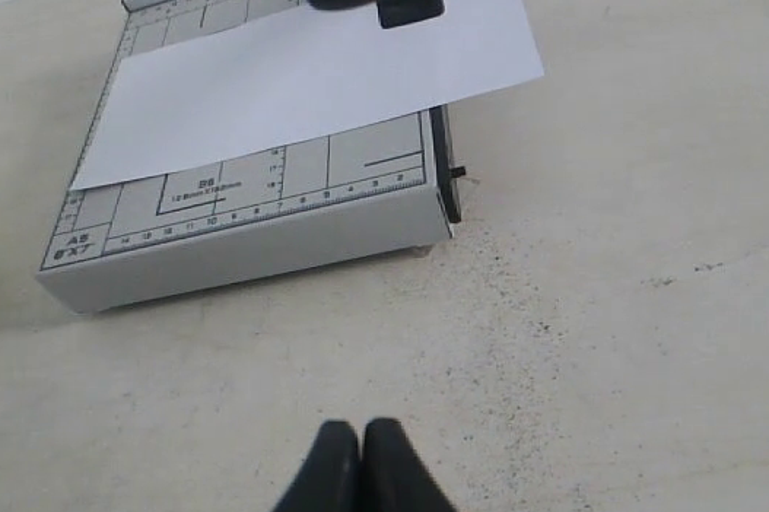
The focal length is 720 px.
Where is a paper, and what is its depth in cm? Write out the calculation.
Pixel: (299, 75)
Edges: (98, 129), (524, 12)
Size in pixels = √((524 − 98)² + (129 − 12)²) = 442 px
Actual size ≈ 21.3 cm
Distance = focal length × actual size / size in pixels = 720 × 21.3 / 442 = 34.7 cm
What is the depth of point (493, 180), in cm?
31.1
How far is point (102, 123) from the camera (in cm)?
36.7
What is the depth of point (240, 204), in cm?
29.5
